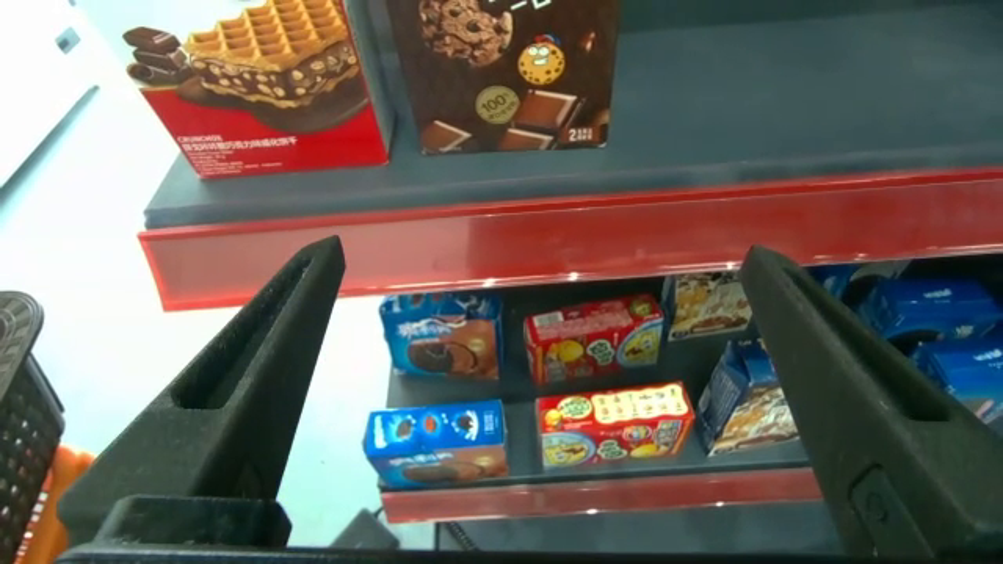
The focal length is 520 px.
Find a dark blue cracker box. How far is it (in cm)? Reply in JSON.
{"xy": [441, 326], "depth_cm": 53.8}
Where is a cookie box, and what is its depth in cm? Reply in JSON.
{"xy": [590, 339], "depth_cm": 53.4}
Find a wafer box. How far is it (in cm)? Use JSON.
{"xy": [253, 72], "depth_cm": 20.1}
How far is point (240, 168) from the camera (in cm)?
23.5
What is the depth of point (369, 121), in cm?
22.1
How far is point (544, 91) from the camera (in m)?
0.214
